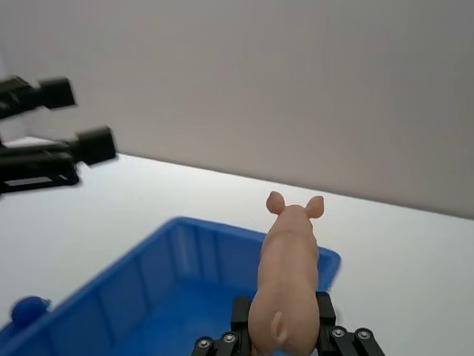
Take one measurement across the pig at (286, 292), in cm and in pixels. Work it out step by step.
Actual size ≈ 2.4 cm
Endpoints: (257, 288), (315, 297)
Size in pixels = √((315 - 257)² + (297 - 288)²) = 59 px
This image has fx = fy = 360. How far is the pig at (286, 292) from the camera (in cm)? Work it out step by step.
Depth = focal length × actual size / size in pixels = 360 × 2.4 / 59 = 14.6 cm
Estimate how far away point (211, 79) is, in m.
0.577
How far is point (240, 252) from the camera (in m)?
0.354
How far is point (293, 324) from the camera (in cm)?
13.9
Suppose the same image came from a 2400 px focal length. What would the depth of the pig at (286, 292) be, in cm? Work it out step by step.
Depth = focal length × actual size / size in pixels = 2400 × 2.4 / 59 = 97.6 cm
